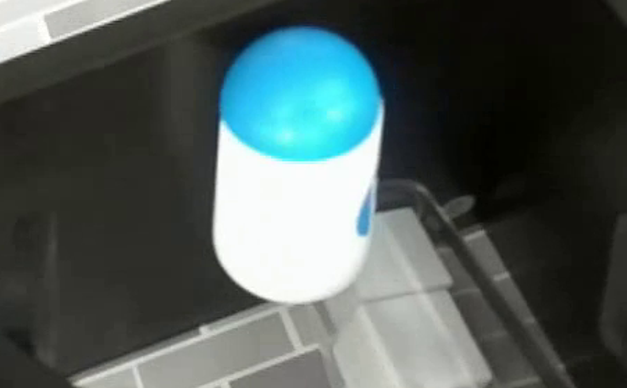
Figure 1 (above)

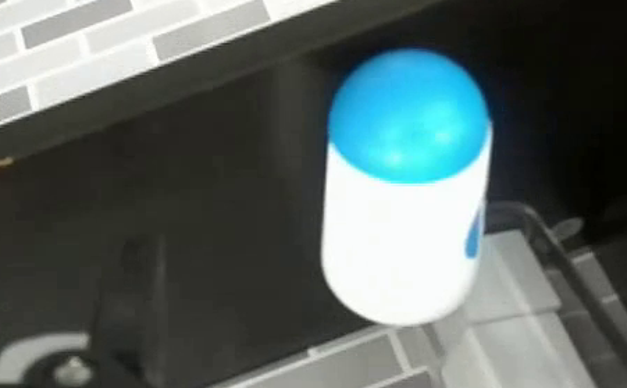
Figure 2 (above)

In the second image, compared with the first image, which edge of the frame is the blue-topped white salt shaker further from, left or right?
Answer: left
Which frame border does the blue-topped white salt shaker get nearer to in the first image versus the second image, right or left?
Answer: left
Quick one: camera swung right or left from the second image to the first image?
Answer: right
